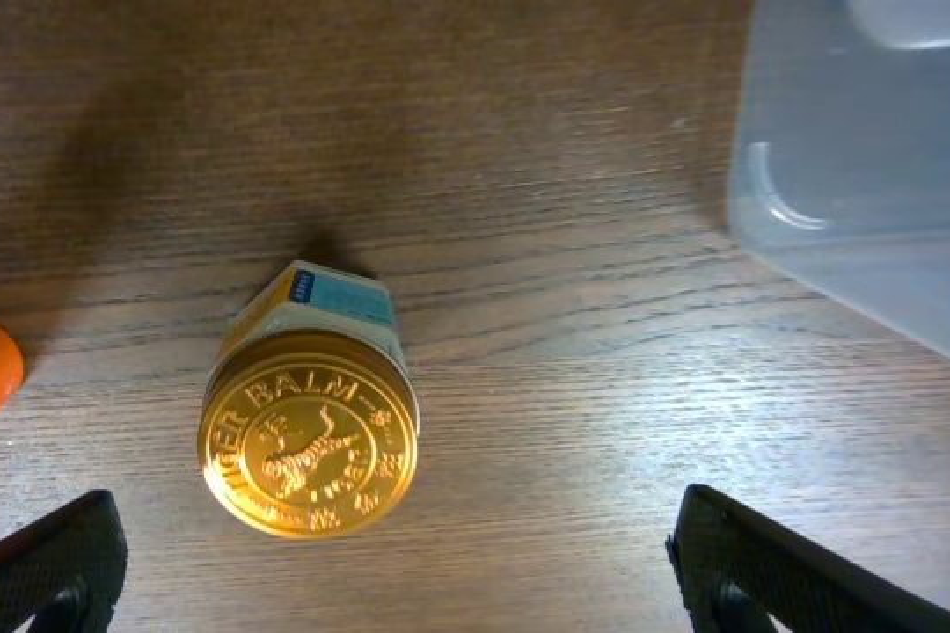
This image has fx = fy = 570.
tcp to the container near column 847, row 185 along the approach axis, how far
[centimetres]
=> 7.2
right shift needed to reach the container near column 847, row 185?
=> Yep
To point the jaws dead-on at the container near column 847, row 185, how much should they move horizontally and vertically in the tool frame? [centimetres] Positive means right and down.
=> 11.2, -4.0
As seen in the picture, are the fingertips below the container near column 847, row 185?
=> Yep
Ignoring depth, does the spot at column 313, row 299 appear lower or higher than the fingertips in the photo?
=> Higher
